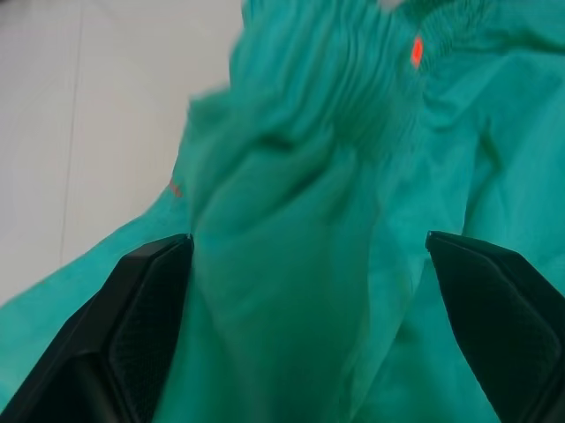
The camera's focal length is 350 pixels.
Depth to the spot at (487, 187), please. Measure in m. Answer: 0.136 metres
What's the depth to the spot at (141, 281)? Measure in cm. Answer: 7.0 centimetres
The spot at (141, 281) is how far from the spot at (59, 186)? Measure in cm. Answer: 29.6 centimetres
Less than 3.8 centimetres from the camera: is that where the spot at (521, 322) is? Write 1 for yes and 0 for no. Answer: 0
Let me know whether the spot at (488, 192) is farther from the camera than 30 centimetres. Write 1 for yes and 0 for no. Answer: 0
